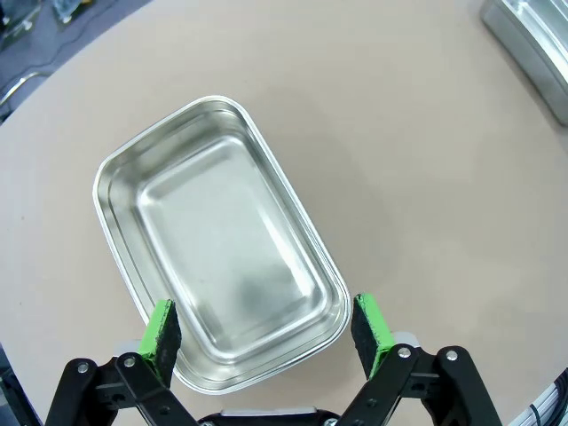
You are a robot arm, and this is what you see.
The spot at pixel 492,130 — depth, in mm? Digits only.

249

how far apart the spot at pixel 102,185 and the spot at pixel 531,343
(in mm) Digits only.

400

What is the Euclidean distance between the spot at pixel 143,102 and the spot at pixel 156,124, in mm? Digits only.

87

